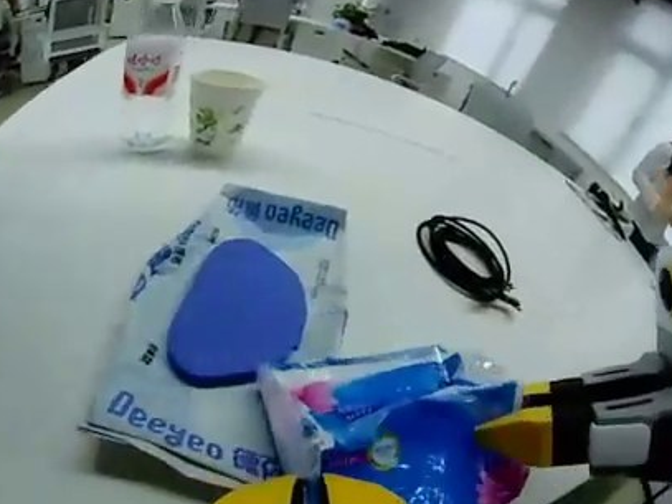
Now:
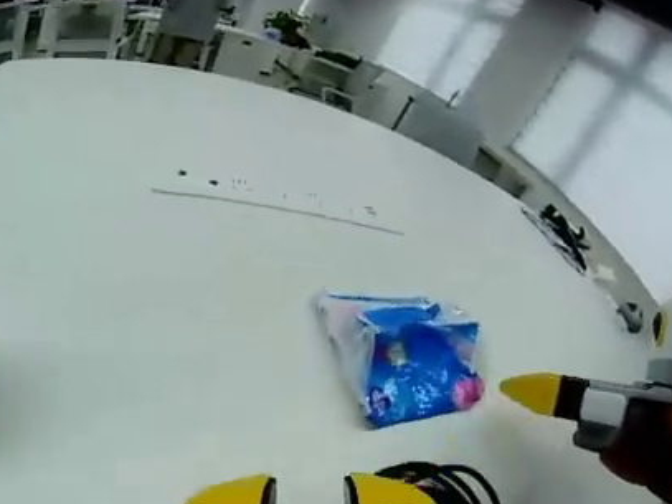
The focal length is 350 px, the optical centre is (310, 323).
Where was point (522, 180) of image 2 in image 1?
[575, 165]
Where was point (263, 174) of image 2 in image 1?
[365, 114]
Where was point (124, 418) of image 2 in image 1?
[322, 174]
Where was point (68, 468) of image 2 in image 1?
[297, 181]
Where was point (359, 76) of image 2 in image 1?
[424, 65]
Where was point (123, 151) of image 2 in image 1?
[279, 92]
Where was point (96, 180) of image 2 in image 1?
[272, 101]
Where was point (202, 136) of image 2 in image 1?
[322, 92]
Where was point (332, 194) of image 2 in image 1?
[408, 131]
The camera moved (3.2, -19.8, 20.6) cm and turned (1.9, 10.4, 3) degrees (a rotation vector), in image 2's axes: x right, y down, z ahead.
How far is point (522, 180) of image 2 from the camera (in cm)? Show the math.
Match in image 1: (575, 165)
Lens distortion: too large to triangulate
Estimated depth ≈ 207.1 cm
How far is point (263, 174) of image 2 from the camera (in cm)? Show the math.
Match in image 1: (365, 114)
Lens distortion: too large to triangulate
Estimated depth ≈ 37.5 cm
